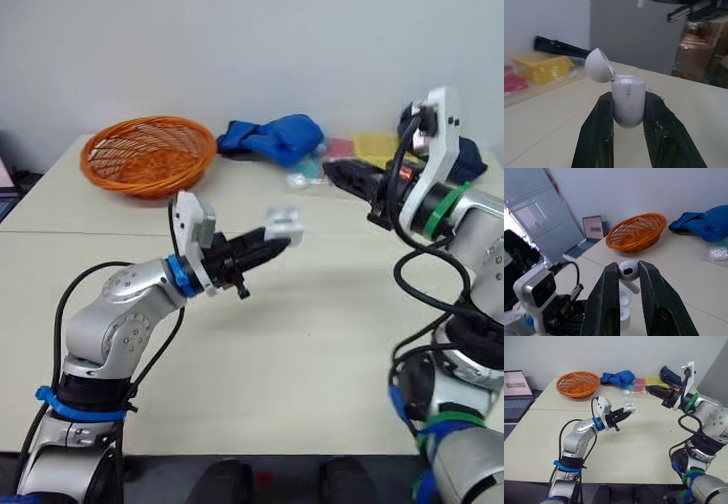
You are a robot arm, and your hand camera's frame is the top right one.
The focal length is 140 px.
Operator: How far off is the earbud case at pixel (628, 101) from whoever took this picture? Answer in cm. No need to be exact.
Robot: 8 centimeters.
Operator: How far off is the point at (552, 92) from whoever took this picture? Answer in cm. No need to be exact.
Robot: 39 centimeters.
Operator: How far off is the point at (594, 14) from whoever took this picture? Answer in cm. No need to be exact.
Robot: 82 centimeters.
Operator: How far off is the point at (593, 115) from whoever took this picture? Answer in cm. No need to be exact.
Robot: 7 centimeters.
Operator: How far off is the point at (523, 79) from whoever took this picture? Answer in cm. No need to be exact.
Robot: 40 centimeters.
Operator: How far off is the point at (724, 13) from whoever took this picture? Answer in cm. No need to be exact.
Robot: 13 centimeters.
